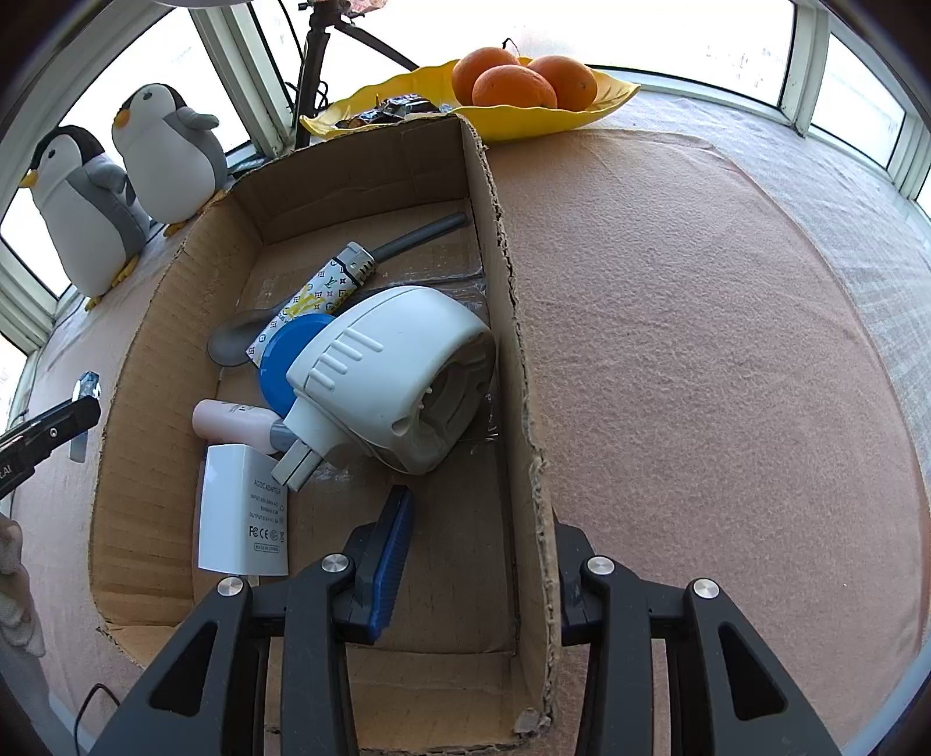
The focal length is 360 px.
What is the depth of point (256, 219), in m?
0.197
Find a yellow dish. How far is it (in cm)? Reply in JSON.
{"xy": [502, 121], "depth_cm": 19.3}
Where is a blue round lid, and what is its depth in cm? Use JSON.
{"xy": [295, 334], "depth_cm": 14.6}
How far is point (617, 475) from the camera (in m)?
0.127
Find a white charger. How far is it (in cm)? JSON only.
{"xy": [393, 381], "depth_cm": 9.1}
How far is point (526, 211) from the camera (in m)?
0.195
